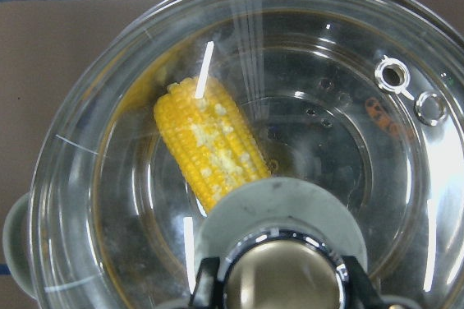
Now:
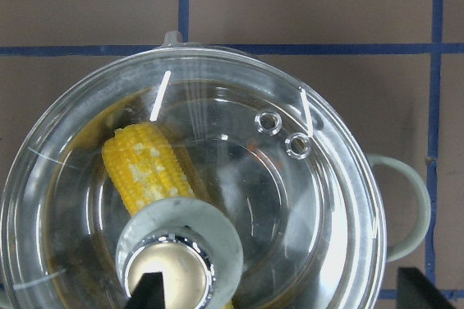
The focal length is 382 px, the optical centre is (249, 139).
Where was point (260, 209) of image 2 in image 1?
[337, 180]
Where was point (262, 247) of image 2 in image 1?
hidden
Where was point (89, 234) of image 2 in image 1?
[140, 213]
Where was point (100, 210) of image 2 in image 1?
[151, 185]
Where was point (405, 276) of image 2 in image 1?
on the gripper
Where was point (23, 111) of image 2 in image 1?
[49, 75]
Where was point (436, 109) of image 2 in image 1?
out of view
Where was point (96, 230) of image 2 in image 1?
[148, 208]
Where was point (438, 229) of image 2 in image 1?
out of view
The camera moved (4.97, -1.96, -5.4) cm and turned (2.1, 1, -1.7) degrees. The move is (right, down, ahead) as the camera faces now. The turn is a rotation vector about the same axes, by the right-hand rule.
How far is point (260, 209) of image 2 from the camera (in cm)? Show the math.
In image 1: (337, 180)
Lens distortion: small
Corrected for the turn = (337, 180) rotated by (-2.1, -1, 1.7) degrees = (329, 197)
Shift in x = 329 - 260 = 69 px
Pixels from centre = 329 - 249 = 80 px
Depth = (focal length × move right - pixels from centre × move ahead) / shift = (382 × 4.97 - 80 × (-5.4)) / 69 = (1898.54 - (-432)) / 69 = 2330.54 / 69 = 33.8 cm
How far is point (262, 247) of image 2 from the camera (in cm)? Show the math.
In image 1: hidden, so can't triangulate
Depth ≈ 33.8 cm
